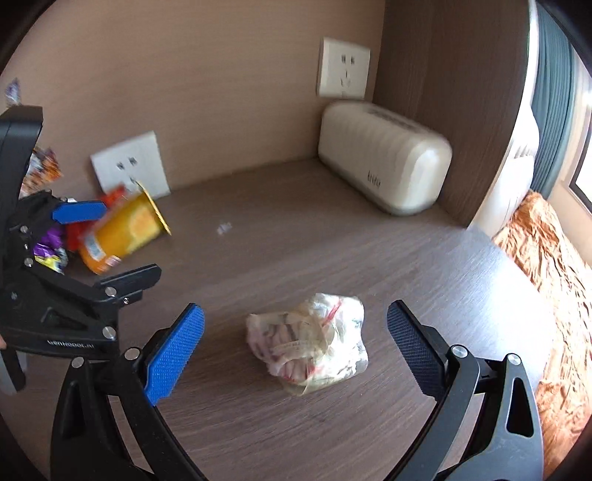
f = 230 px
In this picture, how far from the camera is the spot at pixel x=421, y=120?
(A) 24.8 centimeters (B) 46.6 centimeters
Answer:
A
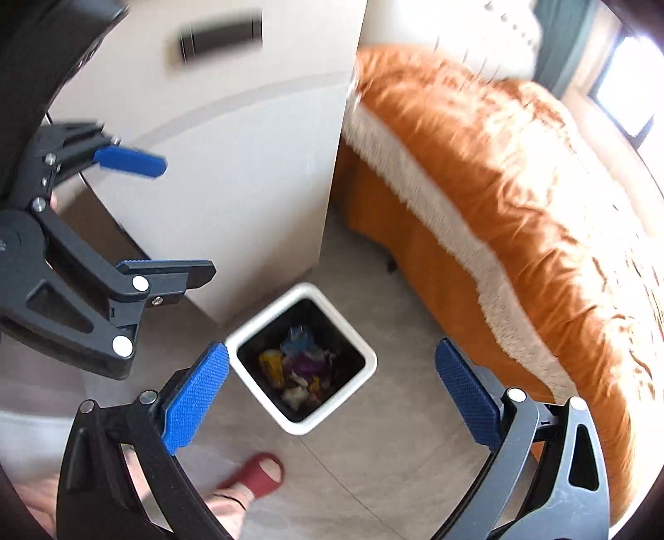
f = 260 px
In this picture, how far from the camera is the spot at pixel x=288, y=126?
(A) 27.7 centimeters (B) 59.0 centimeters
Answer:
A
